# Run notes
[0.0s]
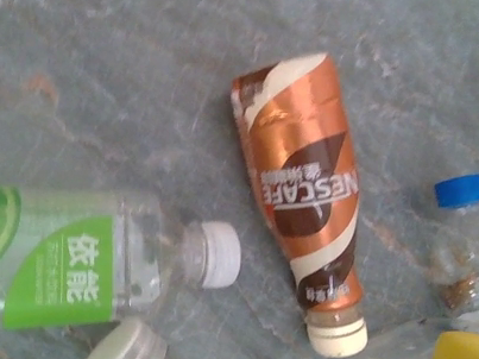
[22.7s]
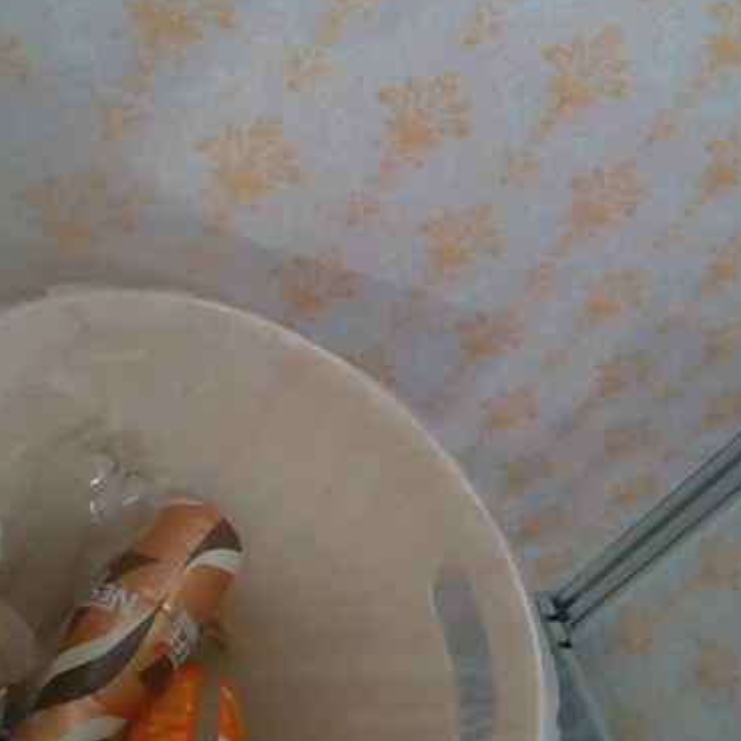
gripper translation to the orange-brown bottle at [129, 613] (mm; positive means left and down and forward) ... [+119, +225, +202]
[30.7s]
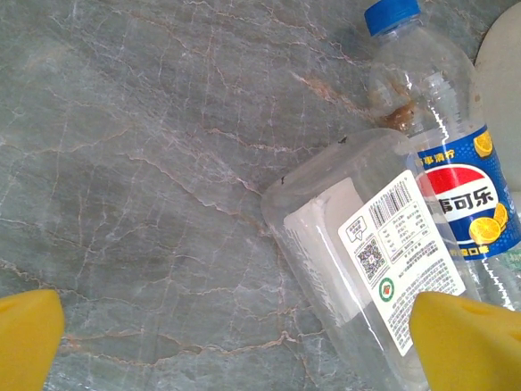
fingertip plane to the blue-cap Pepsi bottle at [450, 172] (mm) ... 123
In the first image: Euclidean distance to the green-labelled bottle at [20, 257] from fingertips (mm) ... 104
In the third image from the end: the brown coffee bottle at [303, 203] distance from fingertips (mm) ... 156
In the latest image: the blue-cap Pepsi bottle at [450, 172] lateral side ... right
